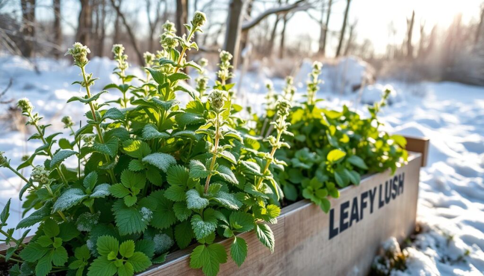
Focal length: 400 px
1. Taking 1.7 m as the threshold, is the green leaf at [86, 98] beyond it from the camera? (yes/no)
no
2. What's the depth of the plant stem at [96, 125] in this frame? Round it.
0.72 m
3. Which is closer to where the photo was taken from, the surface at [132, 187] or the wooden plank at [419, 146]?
the surface at [132, 187]
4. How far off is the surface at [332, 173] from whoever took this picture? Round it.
1.11 m
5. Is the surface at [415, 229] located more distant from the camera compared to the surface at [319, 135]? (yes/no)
yes
